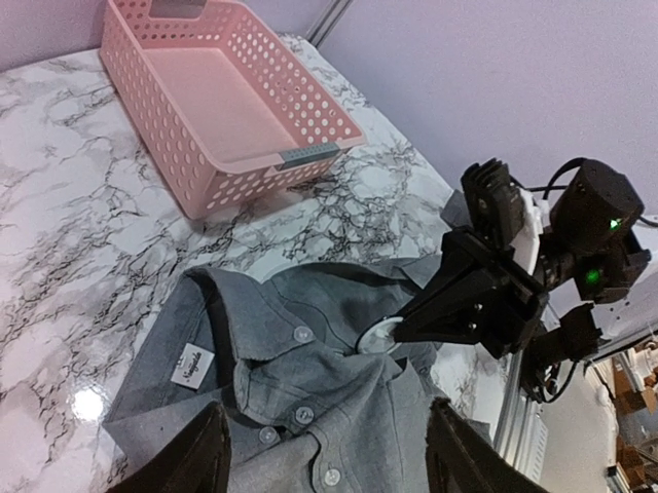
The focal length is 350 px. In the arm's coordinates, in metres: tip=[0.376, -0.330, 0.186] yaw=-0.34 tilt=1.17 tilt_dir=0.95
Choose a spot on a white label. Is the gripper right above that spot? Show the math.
White label: pixel (192, 365)
Where the gripper would land: (193, 440)
Offset right in the image ≈ -0.012 m
Offset up in the image ≈ 0.051 m
Image right, in the arm's axes = (cos(yaw), sin(yaw)) = (cos(-0.34), sin(-0.34)) = (0.943, -0.333)
Image up, in the arm's axes = (-sin(yaw), cos(yaw)) = (0.333, 0.943)
Move = offset right × image right + offset up × image up = -0.012 × (0.943, -0.333) + 0.051 × (0.333, 0.943) = (0.006, 0.052) m
Target = tip + move = (0.376, -0.330) + (0.006, 0.052) = (0.382, -0.278) m
Distance to move = √(0.006² + 0.052²) = 0.052 m
Lined up (within 0.02 m)? 0.052 ≥ 0.02, so no
